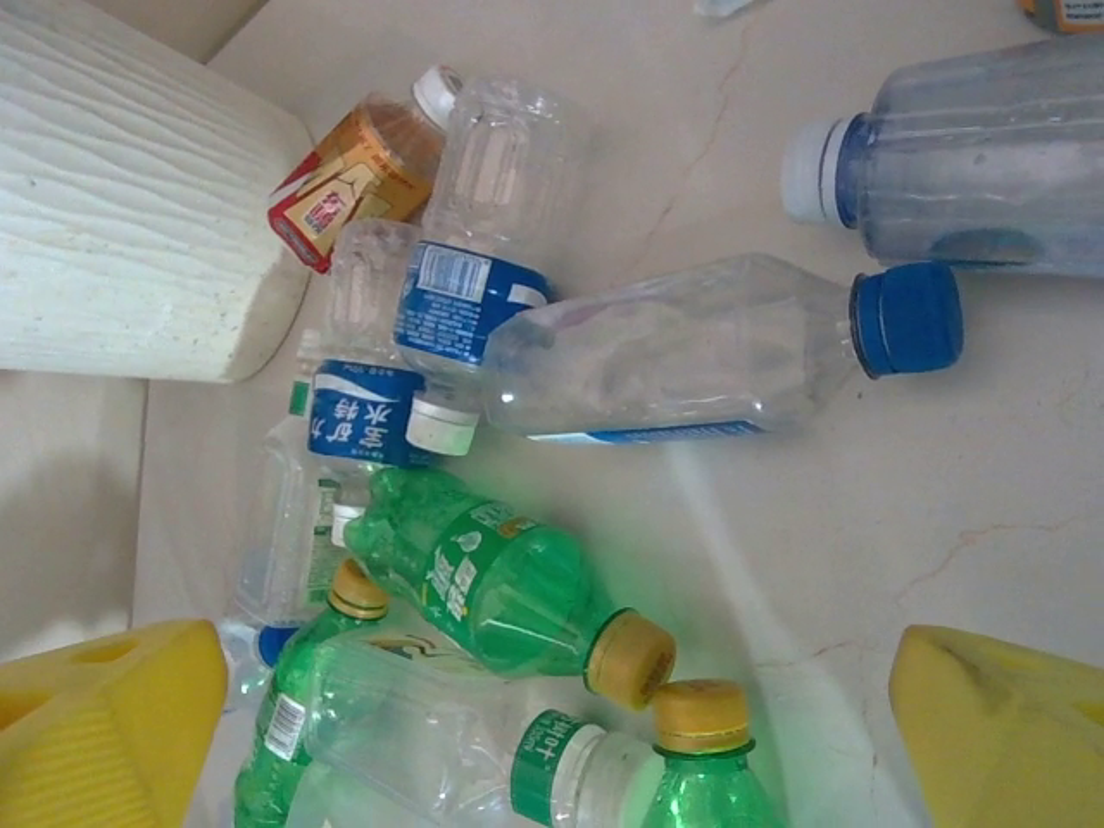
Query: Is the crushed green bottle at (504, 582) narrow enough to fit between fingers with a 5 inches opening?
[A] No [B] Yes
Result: [B] Yes
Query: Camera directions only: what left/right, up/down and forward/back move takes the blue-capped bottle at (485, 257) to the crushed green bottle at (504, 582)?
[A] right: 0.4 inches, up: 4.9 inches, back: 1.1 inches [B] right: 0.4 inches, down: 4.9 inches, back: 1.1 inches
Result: [B] right: 0.4 inches, down: 4.9 inches, back: 1.1 inches
